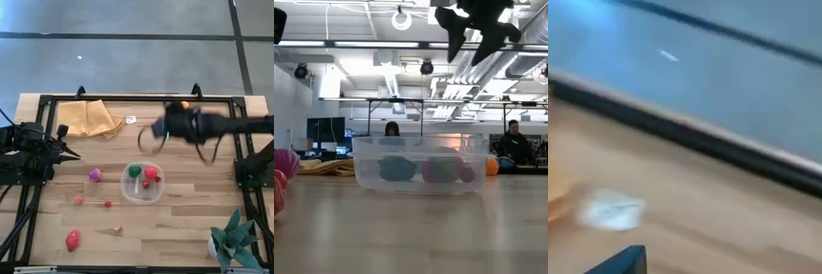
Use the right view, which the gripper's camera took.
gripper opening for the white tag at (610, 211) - 1.6in
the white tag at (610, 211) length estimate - 2.4in
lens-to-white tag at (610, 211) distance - 15.4in
